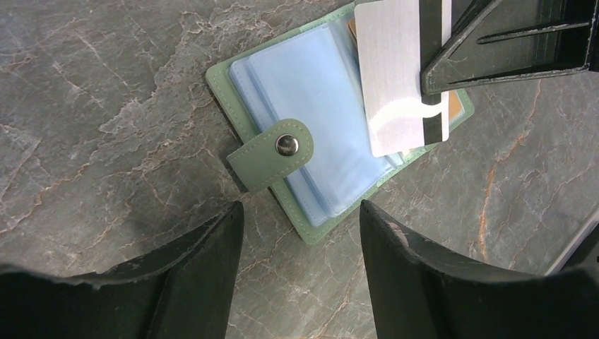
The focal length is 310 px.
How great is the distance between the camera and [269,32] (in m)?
0.163

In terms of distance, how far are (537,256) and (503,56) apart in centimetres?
19.2

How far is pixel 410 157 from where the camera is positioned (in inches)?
7.85

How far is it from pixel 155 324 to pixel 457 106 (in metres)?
0.217

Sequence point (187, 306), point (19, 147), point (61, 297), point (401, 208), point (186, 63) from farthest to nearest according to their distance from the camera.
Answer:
point (401, 208), point (186, 63), point (19, 147), point (187, 306), point (61, 297)

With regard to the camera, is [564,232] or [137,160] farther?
[564,232]

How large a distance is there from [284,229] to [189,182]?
54 millimetres

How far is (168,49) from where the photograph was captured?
0.141m

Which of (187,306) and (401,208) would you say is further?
(401,208)

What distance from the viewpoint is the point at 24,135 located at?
118 millimetres

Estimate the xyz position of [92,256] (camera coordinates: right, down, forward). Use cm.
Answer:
(-8.8, 3.6, 12.6)

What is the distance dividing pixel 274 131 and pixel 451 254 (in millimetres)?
86

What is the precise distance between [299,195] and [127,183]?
0.080 meters

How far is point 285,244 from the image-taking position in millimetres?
164

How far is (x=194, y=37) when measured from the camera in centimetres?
14.6

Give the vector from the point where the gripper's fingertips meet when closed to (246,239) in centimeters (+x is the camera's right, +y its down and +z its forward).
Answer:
(-2.7, 1.6, 0.5)

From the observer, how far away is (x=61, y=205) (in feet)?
0.400

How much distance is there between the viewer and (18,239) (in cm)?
11.6

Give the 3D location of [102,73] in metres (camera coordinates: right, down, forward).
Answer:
(-0.086, -0.041, 0.129)

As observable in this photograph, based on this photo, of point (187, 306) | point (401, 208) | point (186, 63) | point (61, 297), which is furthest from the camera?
point (401, 208)

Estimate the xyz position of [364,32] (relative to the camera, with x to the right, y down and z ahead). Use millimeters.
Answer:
(33, -76, 168)

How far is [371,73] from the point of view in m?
0.175

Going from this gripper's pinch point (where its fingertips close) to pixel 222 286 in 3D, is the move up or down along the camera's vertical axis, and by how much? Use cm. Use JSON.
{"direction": "down", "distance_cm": 2.3}

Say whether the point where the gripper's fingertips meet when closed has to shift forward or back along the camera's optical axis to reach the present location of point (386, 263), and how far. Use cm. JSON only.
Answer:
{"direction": "back", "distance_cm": 5.0}

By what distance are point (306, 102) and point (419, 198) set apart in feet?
0.346

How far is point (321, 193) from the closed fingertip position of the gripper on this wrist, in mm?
19

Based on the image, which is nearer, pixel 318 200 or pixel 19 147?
pixel 19 147
